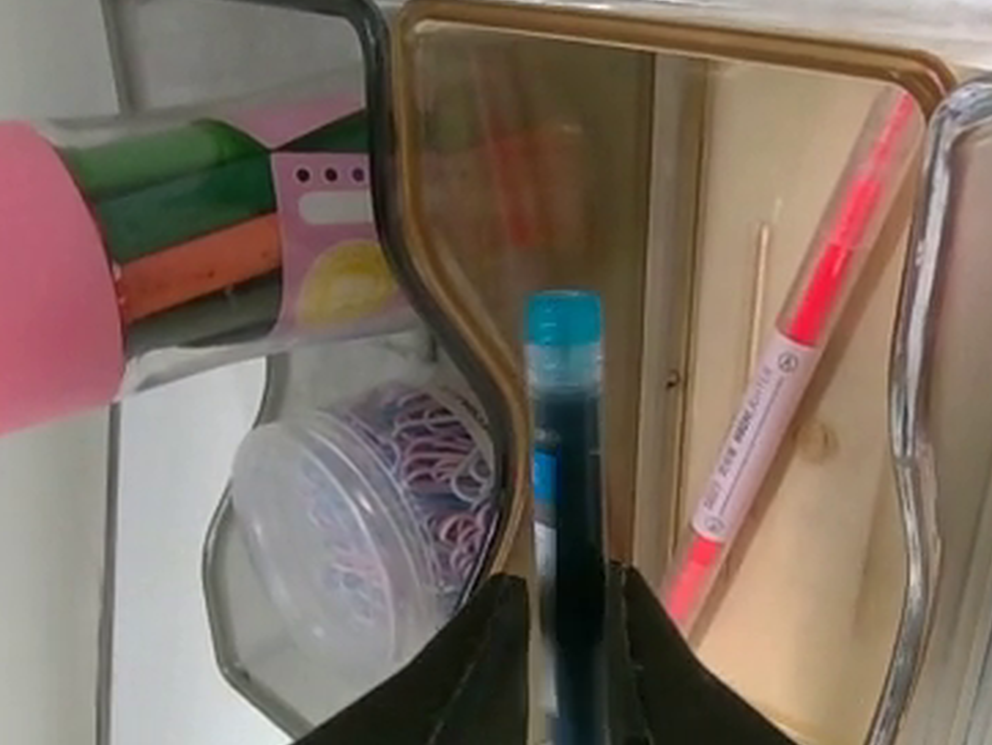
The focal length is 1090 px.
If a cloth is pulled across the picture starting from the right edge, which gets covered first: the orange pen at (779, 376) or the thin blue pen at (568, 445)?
the orange pen
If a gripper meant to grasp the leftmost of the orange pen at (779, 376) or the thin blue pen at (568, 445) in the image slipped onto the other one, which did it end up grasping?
the orange pen
